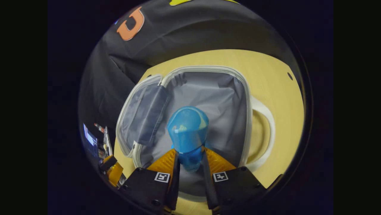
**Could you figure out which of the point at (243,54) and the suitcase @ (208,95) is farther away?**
The point at (243,54)

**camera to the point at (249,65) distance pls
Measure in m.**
Approx. 0.300 metres

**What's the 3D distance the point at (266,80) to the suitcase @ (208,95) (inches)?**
Approx. 9.3 inches

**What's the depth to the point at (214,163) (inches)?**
Approx. 3.5 inches

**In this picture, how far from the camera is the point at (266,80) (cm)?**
Approx. 24.8 centimetres

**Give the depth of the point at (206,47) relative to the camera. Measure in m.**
Approx. 0.444 metres

